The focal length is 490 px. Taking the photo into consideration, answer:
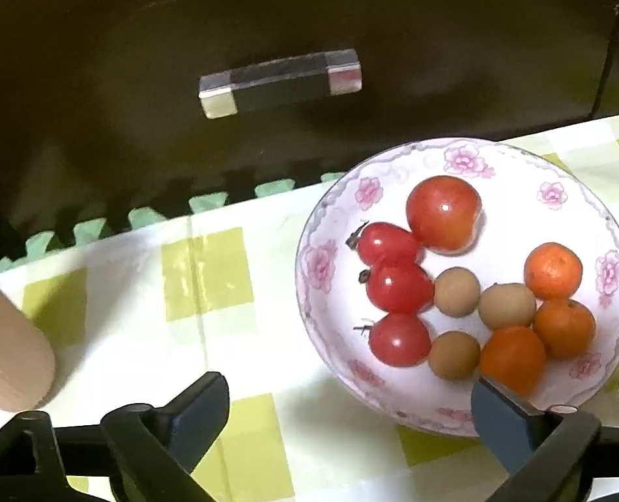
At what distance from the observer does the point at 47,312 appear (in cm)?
29.2

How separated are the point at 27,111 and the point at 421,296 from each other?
257mm

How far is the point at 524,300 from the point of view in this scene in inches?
8.83

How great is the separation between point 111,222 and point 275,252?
131 millimetres

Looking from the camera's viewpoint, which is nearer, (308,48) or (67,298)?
(308,48)

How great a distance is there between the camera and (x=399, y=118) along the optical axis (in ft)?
1.00

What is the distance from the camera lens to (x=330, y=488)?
21.2 cm

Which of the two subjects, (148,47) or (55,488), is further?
(148,47)

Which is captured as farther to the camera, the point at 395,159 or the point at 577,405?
the point at 395,159

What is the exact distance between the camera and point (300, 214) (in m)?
0.31

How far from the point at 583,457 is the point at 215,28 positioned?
10.00 inches

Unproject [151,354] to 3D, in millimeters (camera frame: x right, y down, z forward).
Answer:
(-92, 58, 266)

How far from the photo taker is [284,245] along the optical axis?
30.0 cm

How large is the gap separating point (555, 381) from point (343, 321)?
11.2cm

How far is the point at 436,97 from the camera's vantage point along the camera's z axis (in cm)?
29.5

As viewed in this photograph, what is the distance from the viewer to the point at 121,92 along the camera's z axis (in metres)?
0.26

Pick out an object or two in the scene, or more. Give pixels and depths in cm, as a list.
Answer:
- checked worktop (251, 457): 22.5 cm
- flowered plate (612, 249): 23.2 cm

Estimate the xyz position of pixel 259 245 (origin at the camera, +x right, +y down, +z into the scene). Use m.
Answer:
(-0.031, -0.004, 0.302)
